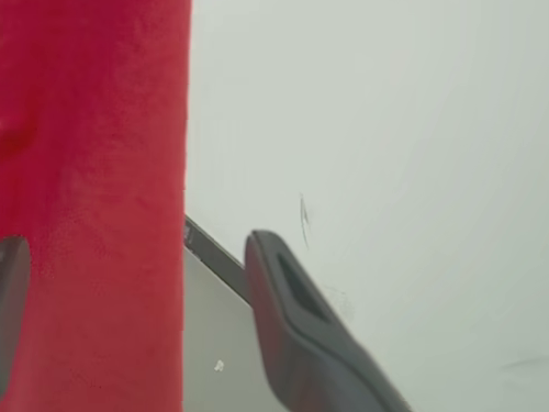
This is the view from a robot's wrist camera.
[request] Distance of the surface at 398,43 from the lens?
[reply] 53.3 centimeters
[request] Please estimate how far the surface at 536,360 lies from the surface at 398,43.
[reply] 29.7 centimeters
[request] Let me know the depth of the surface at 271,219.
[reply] 67.5 centimeters
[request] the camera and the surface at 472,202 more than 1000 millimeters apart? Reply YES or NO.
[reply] NO
